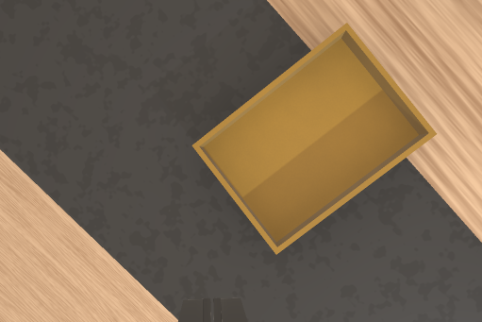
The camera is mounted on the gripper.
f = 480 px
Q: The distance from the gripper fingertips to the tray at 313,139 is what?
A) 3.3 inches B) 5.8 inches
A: B) 5.8 inches
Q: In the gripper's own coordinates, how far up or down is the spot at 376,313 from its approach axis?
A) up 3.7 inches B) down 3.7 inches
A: B) down 3.7 inches
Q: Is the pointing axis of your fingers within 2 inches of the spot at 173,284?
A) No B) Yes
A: A) No
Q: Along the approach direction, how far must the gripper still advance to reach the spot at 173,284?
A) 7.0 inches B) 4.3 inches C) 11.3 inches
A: B) 4.3 inches
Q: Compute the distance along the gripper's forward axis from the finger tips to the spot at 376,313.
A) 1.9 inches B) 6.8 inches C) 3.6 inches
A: C) 3.6 inches
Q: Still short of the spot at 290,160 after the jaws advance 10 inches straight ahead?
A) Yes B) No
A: B) No
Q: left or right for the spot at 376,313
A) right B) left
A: A) right
